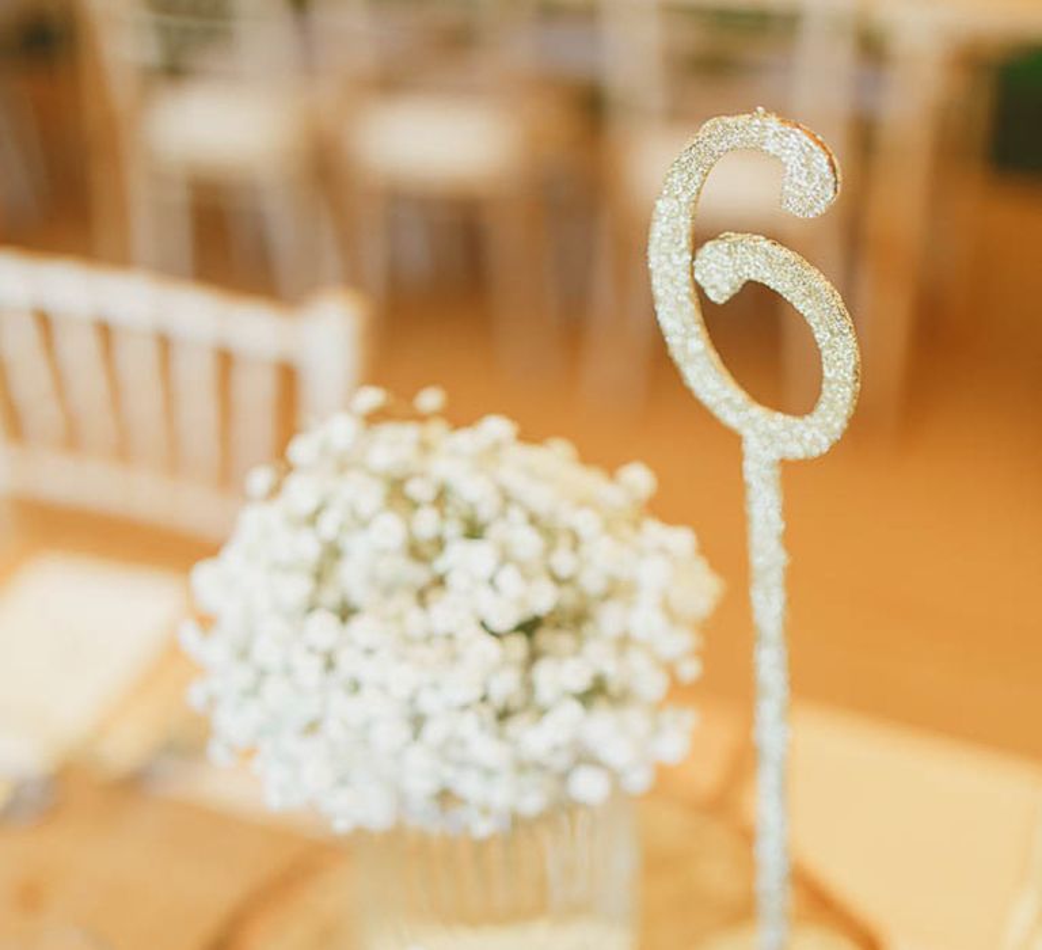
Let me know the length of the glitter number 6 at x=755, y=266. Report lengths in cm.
approximately 9.9 cm
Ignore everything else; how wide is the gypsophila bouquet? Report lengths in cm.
approximately 15.6 cm
